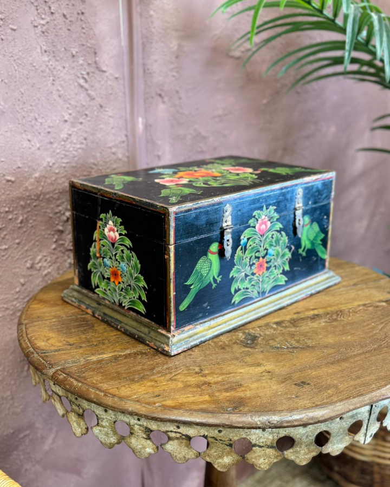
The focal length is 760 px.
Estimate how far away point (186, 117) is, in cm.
142.6
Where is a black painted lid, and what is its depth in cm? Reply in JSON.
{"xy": [196, 179], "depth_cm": 114.1}
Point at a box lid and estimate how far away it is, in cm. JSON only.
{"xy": [207, 192], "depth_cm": 106.5}
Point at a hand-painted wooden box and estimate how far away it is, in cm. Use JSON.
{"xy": [200, 245], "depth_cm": 104.4}
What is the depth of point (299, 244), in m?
1.208
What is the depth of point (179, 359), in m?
1.015
